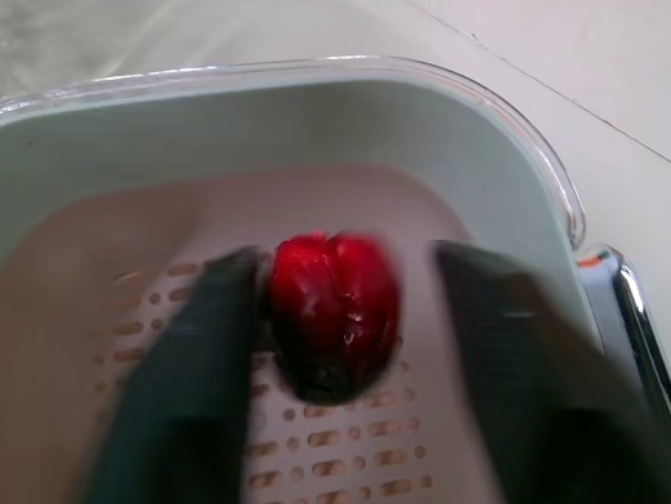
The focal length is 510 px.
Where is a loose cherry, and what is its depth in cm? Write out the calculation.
Pixel: (334, 311)
Opposite edges: (333, 235), (333, 402)
Span in the image = 402 - 235 = 167 px
Actual span ≈ 2.9 cm
Distance from the camera = focal length × actual span / span in the image = 510 × 2.9 / 167 = 8.9 cm
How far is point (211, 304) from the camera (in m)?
0.076
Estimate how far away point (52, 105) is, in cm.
10.9
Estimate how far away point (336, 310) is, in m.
0.082
